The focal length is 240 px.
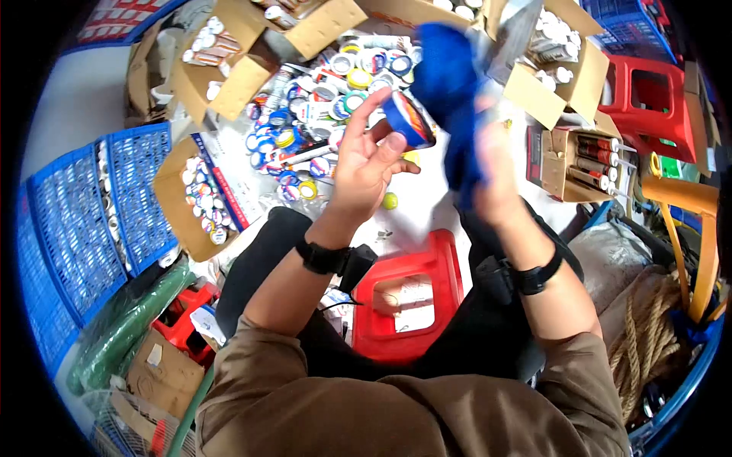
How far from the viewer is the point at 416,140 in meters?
0.214

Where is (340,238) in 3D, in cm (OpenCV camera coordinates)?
(-4.6, 1.5, 28.1)

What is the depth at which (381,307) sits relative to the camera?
105.3cm

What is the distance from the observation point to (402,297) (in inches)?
40.35

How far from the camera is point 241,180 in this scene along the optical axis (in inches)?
32.76

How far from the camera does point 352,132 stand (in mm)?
242

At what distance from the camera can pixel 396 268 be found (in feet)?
2.364

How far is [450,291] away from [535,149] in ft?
1.871

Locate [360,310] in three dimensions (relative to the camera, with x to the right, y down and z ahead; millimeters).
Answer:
(-52, 250, 659)

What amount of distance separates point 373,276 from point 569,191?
0.697m

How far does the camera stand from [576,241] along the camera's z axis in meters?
0.681

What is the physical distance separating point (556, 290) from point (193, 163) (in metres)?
1.256

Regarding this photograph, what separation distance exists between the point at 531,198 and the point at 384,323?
2.813 feet

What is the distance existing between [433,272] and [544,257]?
50.2 centimetres

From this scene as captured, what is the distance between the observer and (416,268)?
717 millimetres

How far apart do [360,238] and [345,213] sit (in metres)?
0.673

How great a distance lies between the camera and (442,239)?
850 mm

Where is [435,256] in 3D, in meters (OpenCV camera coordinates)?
(0.190, 0.102, 0.760)
